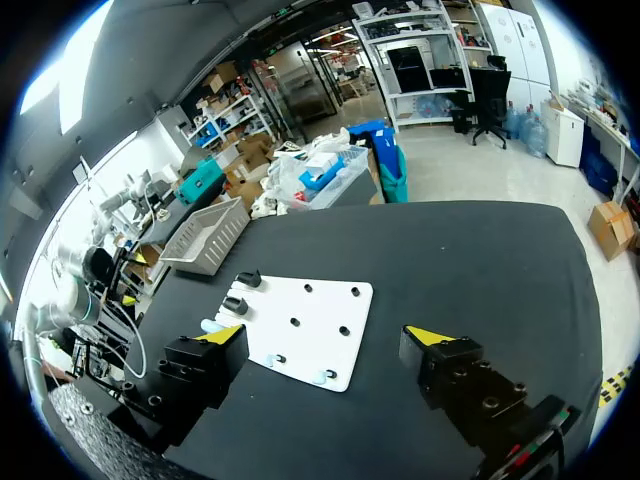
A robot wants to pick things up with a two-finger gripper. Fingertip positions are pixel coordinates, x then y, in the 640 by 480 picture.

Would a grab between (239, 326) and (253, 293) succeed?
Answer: Yes

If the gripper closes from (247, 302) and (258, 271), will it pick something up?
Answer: No

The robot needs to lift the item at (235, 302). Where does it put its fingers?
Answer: [[234, 319], [244, 297]]

